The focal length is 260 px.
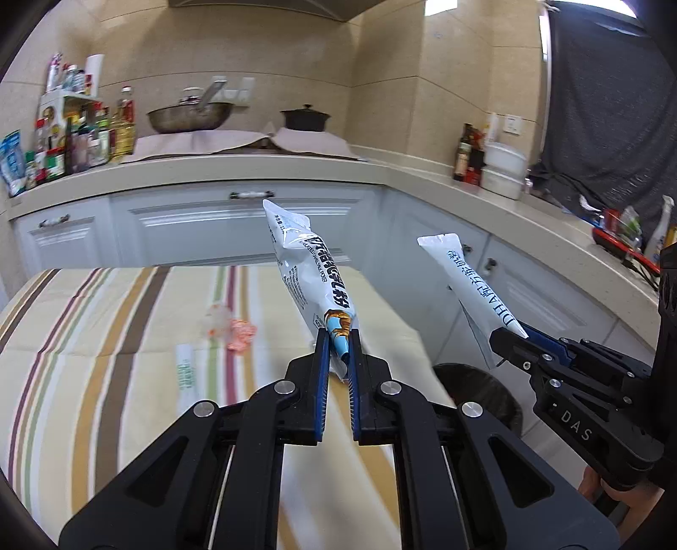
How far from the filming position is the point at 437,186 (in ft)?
1.924

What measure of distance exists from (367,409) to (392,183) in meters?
0.755

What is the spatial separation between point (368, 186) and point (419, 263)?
0.280m

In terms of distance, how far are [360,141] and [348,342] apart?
45.70 inches

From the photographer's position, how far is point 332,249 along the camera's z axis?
0.835 meters

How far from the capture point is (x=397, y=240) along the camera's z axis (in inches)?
30.99

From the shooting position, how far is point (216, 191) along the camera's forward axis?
0.579 metres

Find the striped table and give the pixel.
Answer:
(105, 339)

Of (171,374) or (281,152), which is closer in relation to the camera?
(171,374)

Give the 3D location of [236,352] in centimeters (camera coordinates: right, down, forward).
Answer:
(-12.0, 9.2, 27.6)

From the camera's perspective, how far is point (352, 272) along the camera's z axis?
49.7cm

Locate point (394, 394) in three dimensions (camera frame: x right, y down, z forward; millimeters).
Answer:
(17, 38, 74)

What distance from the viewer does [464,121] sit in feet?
2.886

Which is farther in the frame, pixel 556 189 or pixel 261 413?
pixel 556 189

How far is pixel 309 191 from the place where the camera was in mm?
698

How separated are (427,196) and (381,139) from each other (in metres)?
0.473

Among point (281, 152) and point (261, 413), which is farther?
point (281, 152)

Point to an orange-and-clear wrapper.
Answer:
[230,328]

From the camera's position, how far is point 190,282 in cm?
38.2
